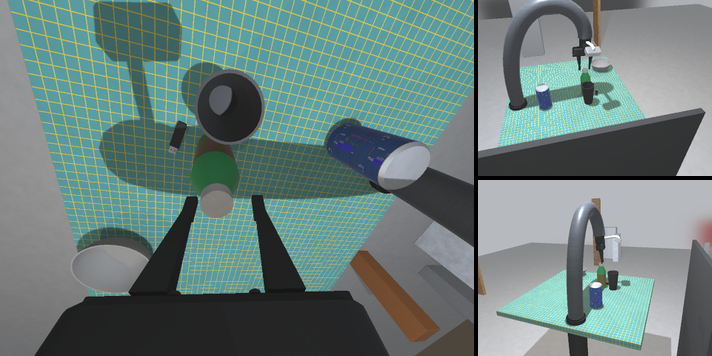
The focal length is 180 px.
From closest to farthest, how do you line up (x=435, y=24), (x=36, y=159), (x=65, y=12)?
1. (x=65, y=12)
2. (x=435, y=24)
3. (x=36, y=159)

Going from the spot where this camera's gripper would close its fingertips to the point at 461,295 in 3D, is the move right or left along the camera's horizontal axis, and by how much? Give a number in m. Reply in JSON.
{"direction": "right", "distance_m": 2.080}

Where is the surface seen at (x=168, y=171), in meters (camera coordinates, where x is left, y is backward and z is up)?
(0.119, -0.308, 0.011)

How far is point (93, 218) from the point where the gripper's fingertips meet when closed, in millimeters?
322

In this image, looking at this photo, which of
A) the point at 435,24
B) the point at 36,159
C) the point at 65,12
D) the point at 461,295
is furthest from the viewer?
the point at 461,295

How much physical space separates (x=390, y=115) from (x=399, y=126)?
3.6cm

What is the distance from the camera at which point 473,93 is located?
1.043 meters

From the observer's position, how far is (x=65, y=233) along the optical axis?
1.117 meters

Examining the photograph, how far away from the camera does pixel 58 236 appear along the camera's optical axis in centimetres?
112.1

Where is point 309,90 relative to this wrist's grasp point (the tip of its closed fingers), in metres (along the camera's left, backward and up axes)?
(-0.123, -0.126, 0.154)

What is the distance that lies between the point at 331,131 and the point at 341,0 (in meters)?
0.172

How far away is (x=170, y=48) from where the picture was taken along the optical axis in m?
0.230

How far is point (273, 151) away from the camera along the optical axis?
0.316 meters

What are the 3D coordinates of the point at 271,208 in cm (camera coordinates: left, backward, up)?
(-7.4, -37.8, -6.6)

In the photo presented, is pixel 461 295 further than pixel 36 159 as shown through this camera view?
Yes

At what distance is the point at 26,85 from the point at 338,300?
123.9cm

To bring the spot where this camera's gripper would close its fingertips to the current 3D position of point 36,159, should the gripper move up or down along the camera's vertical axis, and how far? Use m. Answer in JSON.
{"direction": "up", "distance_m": 0.109}

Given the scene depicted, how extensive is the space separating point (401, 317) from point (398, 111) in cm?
164.2

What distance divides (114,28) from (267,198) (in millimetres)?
343

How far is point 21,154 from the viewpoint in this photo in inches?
34.43

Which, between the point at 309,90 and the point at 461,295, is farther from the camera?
the point at 461,295

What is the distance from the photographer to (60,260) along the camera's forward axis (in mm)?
1211

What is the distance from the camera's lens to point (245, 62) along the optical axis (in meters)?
0.248

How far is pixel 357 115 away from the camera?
0.306m

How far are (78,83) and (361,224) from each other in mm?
611

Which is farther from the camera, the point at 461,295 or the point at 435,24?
the point at 461,295

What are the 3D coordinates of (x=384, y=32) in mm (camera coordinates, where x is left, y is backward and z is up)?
(-211, -254, 208)
